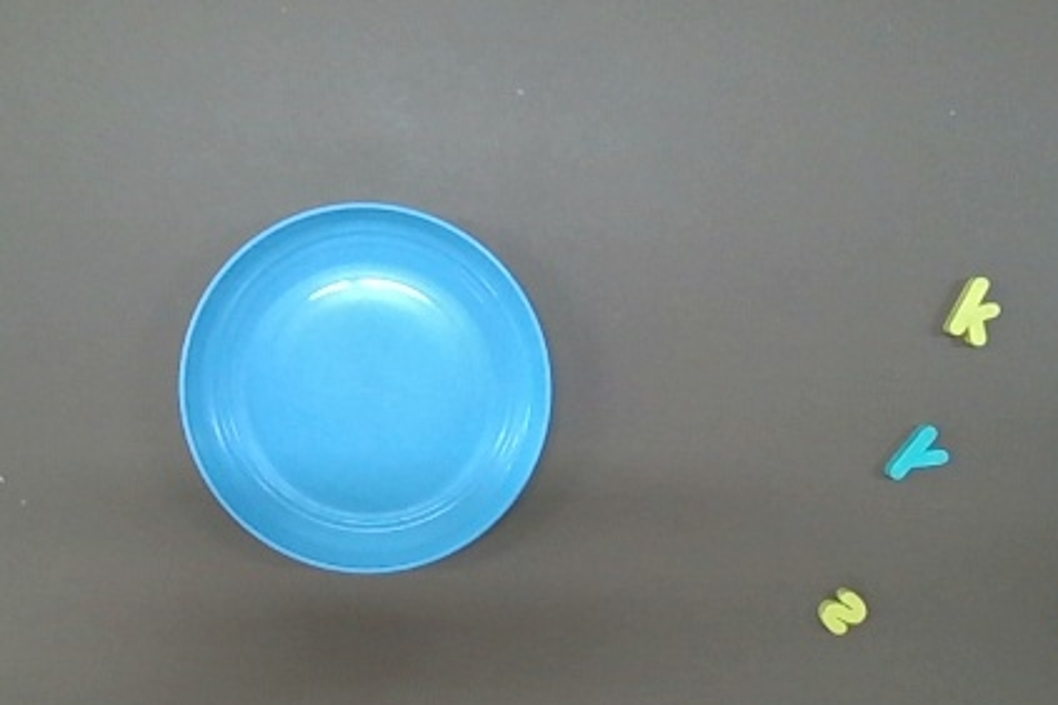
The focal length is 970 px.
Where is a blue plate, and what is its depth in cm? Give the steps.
Position in the image: (366, 388)
Edges: (233, 256), (496, 520)
Span in the image = sqrt((496 - 233)**2 + (520 - 256)**2) = 373 px
Real span ~ 19.9 cm
Distance from the camera = focal length * real span / span in the image = 970 * 19.9 / 373 = 51.8 cm
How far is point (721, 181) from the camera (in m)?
0.520
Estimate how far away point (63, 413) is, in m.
0.546
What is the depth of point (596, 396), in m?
0.538
